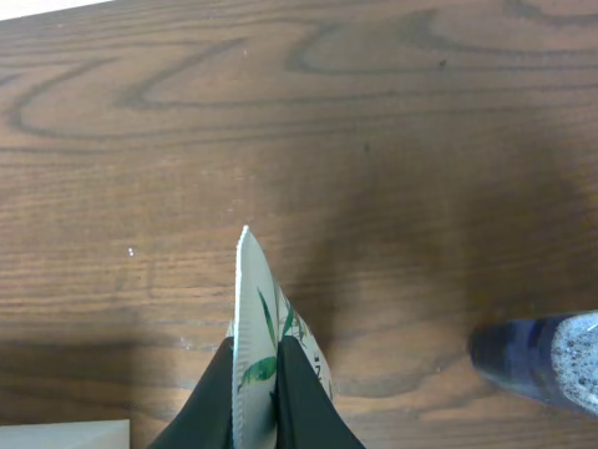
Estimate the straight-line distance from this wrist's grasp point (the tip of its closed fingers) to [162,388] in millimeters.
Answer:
193

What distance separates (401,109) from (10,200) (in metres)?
0.31

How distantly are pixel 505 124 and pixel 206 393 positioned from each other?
0.29 metres

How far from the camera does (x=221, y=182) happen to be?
29.2 cm

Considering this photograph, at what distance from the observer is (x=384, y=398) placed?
0.25 metres

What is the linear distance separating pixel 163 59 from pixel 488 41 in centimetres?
25.3

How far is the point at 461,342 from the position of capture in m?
0.26

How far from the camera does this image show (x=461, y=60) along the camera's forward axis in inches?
12.24

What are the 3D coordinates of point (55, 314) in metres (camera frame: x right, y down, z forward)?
(-0.173, 0.064, 0.270)

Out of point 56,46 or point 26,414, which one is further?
point 56,46

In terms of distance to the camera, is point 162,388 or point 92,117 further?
point 92,117

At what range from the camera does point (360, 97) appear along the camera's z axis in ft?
1.00

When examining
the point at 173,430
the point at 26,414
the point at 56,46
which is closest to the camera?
the point at 173,430

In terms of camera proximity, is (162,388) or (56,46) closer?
(162,388)

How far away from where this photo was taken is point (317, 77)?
1.026 ft

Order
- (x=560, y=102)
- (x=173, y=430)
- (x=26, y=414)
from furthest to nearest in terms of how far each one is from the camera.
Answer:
(x=560, y=102), (x=26, y=414), (x=173, y=430)

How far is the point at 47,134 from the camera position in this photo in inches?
12.25

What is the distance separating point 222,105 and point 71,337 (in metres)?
0.20

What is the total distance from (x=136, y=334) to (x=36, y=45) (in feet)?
0.90

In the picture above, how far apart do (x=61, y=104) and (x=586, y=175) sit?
393 mm

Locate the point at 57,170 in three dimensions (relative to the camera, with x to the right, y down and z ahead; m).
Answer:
(-0.192, -0.043, 0.302)

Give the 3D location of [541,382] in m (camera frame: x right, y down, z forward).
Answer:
(0.101, 0.066, 0.180)

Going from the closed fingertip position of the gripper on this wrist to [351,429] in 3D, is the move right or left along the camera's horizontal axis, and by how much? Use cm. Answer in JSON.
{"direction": "right", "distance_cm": 4.1}

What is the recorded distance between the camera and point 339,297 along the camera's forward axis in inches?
10.50

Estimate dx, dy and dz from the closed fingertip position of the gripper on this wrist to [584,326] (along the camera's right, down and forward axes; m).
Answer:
(0.117, 0.004, 0.069)

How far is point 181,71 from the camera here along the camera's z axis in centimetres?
32.0

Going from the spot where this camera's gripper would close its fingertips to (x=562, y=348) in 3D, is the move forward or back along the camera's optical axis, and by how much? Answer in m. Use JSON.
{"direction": "forward", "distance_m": 0.071}
